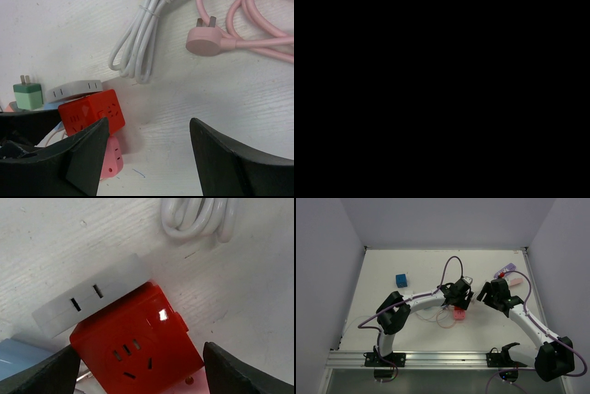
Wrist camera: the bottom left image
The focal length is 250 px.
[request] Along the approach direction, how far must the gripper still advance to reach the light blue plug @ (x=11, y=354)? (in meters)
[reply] 0.005m
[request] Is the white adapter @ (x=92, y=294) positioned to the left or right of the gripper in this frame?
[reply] left
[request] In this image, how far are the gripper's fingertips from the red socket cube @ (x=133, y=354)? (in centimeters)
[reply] 1.1cm
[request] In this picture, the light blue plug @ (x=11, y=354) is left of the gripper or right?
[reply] left
